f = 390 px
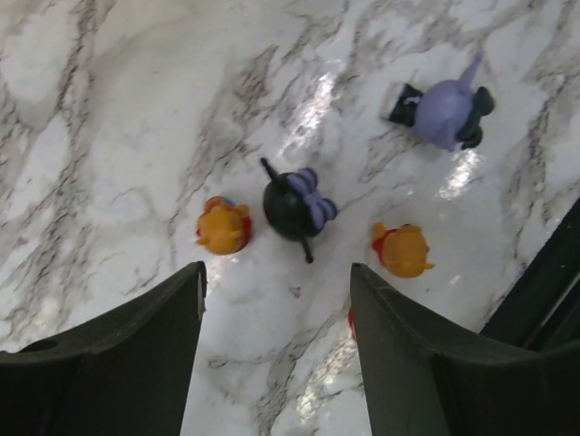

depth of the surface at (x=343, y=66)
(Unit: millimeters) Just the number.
244
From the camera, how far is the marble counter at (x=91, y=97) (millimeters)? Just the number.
254
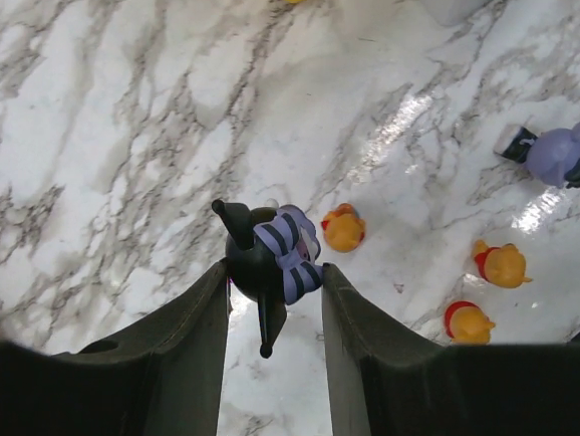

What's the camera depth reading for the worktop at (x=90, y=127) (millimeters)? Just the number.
349
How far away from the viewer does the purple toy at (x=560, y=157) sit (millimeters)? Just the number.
243
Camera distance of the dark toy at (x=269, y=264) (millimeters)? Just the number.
142
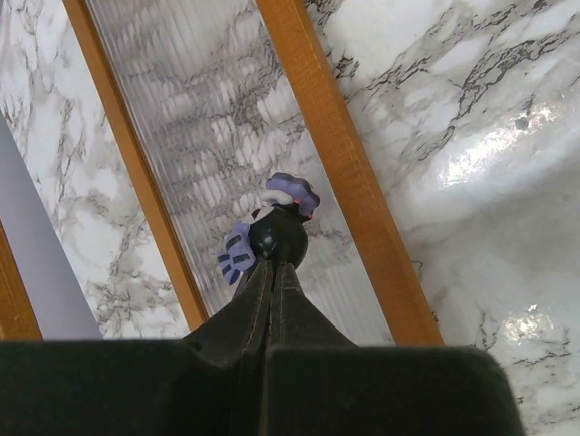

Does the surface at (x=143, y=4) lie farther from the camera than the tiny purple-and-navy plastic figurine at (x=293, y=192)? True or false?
True.
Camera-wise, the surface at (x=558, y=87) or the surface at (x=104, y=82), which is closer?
surface at (x=558, y=87)
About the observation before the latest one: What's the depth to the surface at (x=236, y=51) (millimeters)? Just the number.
325
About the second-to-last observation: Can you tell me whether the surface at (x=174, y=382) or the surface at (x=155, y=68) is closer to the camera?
surface at (x=174, y=382)
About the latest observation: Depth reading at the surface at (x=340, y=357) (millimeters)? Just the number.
33
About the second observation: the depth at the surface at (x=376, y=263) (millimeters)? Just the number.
298
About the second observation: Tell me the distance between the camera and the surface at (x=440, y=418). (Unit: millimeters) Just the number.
36
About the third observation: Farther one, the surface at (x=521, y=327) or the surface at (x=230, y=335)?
surface at (x=521, y=327)
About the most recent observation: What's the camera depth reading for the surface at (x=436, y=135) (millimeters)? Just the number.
178
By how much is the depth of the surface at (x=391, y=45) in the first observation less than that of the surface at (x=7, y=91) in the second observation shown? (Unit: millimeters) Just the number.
125
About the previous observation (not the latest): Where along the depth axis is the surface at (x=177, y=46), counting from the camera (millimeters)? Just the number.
336
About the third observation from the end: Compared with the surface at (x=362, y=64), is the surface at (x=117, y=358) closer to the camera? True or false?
True.
